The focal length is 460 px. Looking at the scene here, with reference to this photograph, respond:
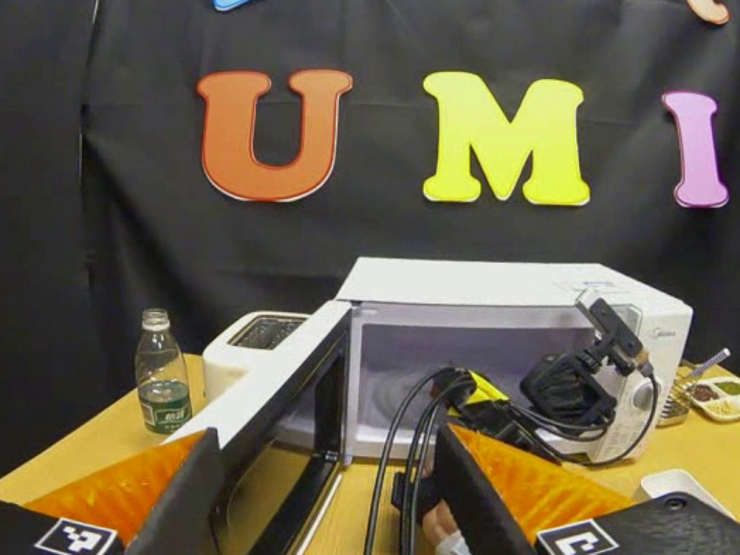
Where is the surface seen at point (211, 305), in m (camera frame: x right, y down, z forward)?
(-0.296, 0.065, 0.809)

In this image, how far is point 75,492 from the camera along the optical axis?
88mm

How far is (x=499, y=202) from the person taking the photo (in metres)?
0.804

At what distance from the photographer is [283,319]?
605 millimetres

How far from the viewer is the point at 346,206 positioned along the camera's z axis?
80.1 centimetres

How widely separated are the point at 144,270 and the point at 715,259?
1.199m

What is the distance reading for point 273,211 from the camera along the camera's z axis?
0.795 m

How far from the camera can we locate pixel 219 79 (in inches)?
29.32

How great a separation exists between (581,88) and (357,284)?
66.2 centimetres

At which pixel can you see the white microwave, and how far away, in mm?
(516, 293), 480 mm

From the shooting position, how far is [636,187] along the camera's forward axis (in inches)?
30.46

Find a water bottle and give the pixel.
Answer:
(160,377)

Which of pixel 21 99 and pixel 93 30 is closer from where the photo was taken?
pixel 21 99

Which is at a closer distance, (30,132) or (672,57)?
(30,132)

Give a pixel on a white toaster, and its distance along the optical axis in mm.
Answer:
(254, 342), 507 mm

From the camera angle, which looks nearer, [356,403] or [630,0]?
[356,403]

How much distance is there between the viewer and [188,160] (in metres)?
0.763

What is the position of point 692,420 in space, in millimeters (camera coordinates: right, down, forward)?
(508, 268, 544)

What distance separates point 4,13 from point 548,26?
1050 mm

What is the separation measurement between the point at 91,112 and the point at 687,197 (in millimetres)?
1211
